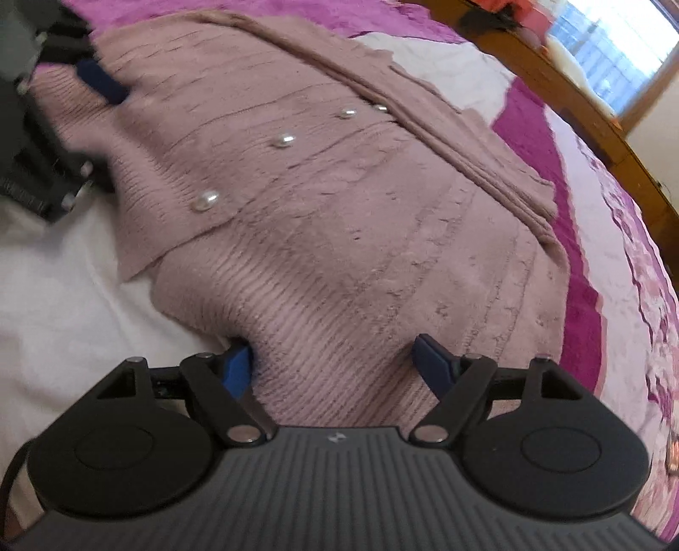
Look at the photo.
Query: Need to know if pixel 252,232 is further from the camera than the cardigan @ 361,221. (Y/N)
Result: N
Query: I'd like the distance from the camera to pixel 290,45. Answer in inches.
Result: Pixel 290,45 sits about 10.3 inches away.
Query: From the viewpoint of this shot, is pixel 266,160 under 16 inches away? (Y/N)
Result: Y
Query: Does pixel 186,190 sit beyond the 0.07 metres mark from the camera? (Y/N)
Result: Y
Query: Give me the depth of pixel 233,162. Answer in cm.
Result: 15.8 centimetres, roughly.
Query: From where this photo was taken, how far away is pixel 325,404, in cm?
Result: Roughly 11.9 centimetres from the viewpoint.
